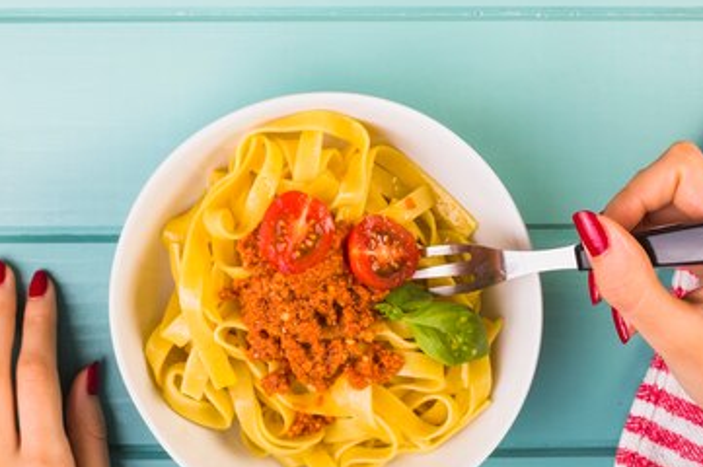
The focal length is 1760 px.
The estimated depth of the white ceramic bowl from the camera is 30.8 inches.
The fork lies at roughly 28.2 inches from the camera.
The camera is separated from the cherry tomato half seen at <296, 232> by 29.9 inches.
